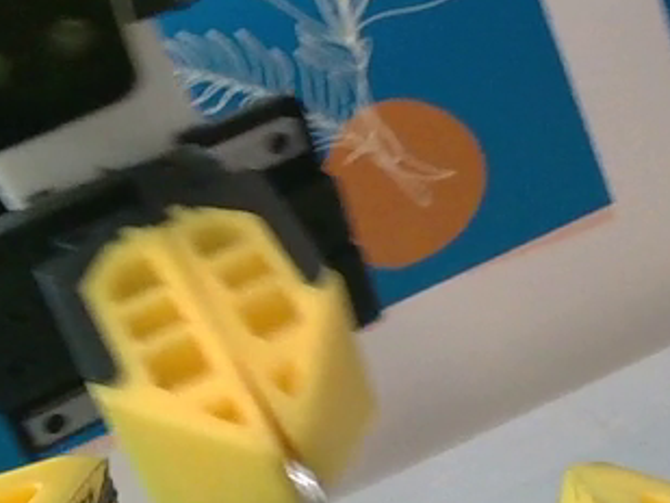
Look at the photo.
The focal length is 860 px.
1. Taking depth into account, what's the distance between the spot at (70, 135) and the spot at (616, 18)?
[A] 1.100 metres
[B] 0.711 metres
B
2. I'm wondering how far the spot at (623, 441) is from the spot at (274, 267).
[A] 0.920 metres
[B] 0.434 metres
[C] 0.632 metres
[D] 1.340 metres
C
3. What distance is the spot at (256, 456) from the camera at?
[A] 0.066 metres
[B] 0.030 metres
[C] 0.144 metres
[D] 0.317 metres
C
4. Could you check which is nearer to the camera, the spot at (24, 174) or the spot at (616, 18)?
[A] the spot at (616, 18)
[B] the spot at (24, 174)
B
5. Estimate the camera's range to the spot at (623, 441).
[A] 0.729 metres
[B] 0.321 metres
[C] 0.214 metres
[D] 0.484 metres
A
